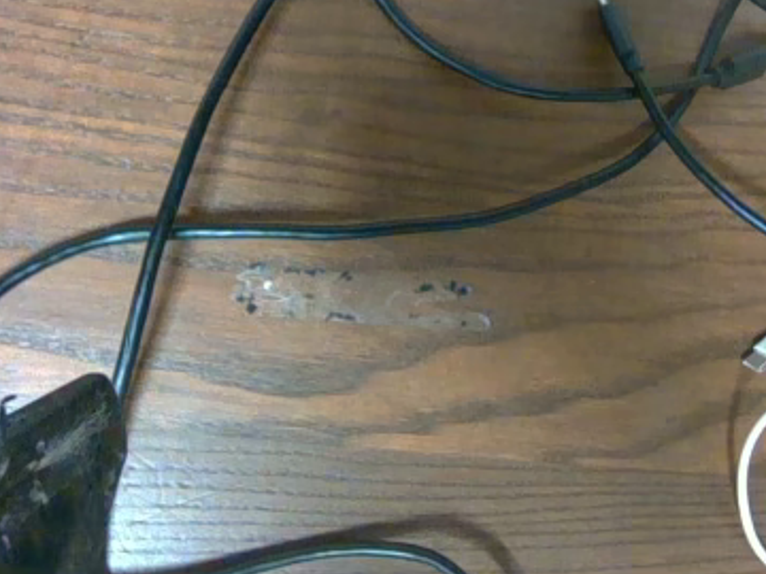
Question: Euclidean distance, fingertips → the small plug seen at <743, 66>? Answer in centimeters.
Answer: Distance is 21.1 cm.

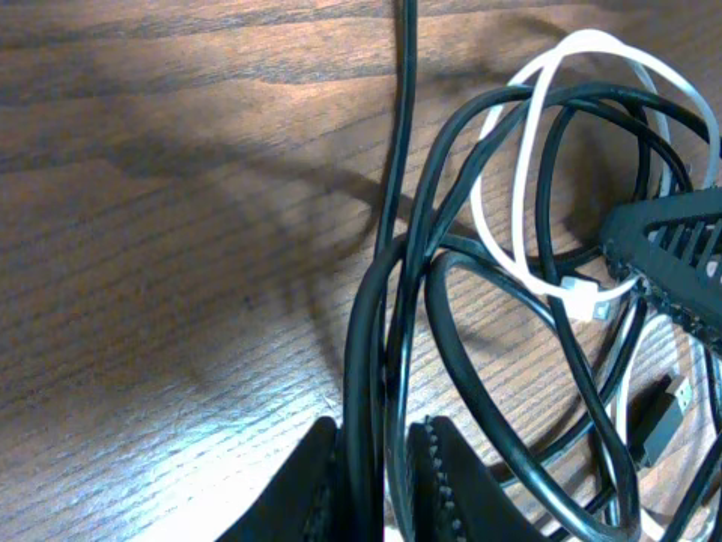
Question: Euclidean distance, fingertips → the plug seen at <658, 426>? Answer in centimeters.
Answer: Distance is 14.6 cm.

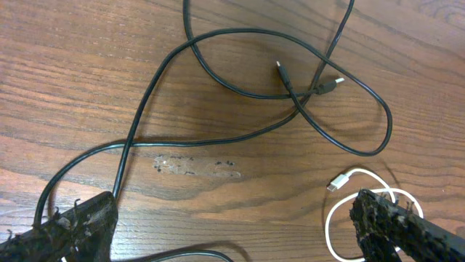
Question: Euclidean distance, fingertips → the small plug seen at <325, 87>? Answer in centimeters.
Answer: Distance is 21.0 cm.

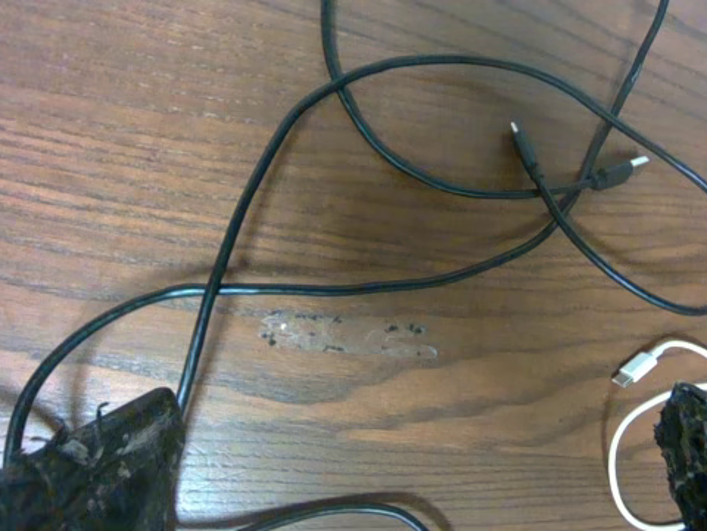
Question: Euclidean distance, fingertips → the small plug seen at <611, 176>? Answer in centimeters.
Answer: Distance is 21.1 cm.

